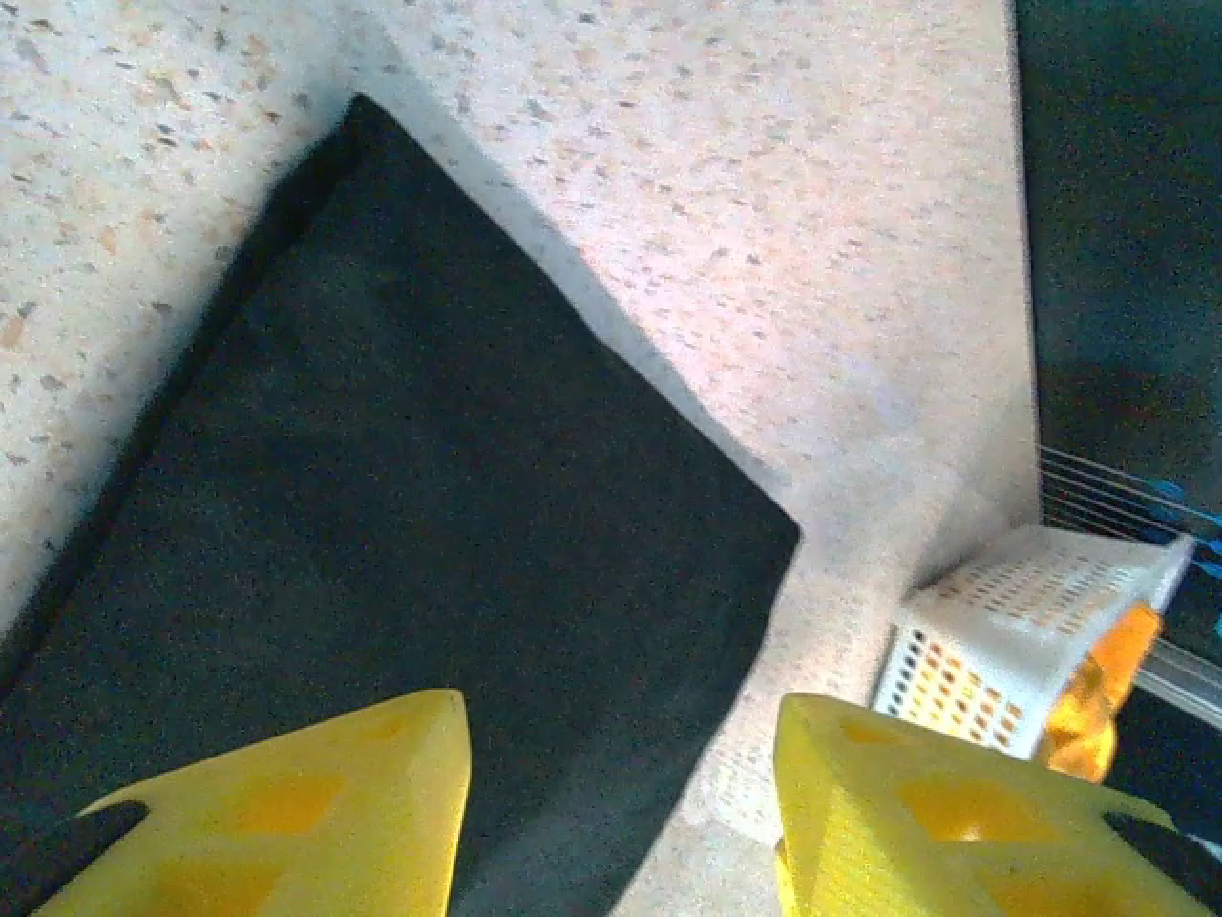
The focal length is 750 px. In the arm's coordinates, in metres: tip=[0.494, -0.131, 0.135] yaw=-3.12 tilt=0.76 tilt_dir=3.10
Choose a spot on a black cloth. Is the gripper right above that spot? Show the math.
Black cloth: at (396, 482)
Where the gripper would land: (278, 433)
Gap right in the picture ≈ 0.024 m
Gap up in the picture ≈ -0.022 m
Picture right, in the arm's axes = (cos(yaw), sin(yaw)) = (cos(-3.12), sin(-3.12)) = (-1.000, -0.022)
Picture up, in the arm's axes = (-sin(yaw), cos(yaw)) = (0.022, -1.000)
Move = gap right * picture right + gap up * picture up = 0.024 * (-1.000, -0.022) + (-0.022) * (0.022, -1.000) = (-0.024, 0.021) m
New position = tip + move = (0.494, -0.131) + (-0.024, 0.021) = (0.470, -0.110) m
Length of the move = sqrt((-0.024)^2 + 0.021^2) = 0.032 m
Lined up (within 0.02 m)? 0.032 >= 0.02, so no
